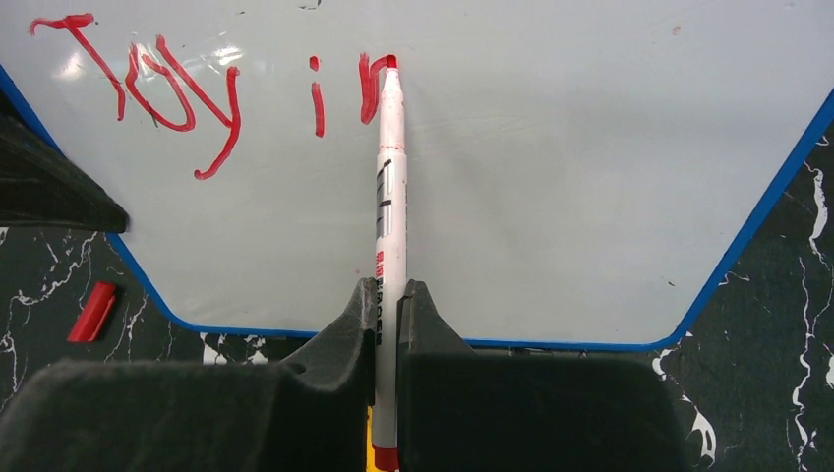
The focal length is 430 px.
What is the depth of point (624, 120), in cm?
14.5
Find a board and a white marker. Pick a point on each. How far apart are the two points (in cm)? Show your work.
Board: pixel (551, 197), depth ≈ 17.0 cm
White marker: pixel (390, 177), depth ≈ 13.7 cm
Gap across the image ≈ 6.2 cm
Depth gap = 17.0 - 13.7 = 3.3 cm
Total distance = sqrt(gap across the image^2 + depth gap^2) = sqrt(6.2^2 + 3.3^2) = 7.0 cm
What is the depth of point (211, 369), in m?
0.034
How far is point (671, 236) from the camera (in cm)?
17.9
